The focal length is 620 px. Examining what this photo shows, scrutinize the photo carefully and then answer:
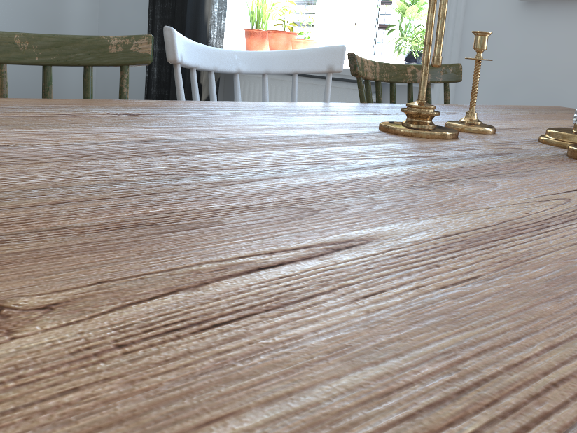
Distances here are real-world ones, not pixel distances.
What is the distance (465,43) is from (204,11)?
163 centimetres

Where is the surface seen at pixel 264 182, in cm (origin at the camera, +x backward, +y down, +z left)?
(-47, -3, 2)

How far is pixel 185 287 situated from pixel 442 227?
19 cm

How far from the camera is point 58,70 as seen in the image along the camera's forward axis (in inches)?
179

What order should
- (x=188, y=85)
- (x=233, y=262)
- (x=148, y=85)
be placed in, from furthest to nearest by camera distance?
1. (x=148, y=85)
2. (x=188, y=85)
3. (x=233, y=262)

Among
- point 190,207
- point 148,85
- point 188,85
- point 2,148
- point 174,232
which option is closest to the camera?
point 174,232

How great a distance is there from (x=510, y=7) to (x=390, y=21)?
105 cm

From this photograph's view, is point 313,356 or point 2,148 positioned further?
point 2,148

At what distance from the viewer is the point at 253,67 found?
4.14 feet

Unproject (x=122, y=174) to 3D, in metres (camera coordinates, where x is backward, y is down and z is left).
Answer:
(-0.46, -0.03, 0.12)

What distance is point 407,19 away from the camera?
294 centimetres

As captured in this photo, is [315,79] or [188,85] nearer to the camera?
[315,79]

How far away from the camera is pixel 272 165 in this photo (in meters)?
0.55

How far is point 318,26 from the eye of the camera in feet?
10.9

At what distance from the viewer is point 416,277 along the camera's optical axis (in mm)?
294

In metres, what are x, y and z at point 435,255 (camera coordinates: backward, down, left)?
(-0.33, 0.02, -0.08)

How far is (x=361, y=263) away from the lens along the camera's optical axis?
1.00 ft

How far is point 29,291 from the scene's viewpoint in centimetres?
24

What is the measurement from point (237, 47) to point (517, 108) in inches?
94.3

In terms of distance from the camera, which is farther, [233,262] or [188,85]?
[188,85]

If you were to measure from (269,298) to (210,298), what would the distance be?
0.02m

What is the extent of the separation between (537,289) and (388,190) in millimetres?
203

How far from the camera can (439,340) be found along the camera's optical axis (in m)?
0.23
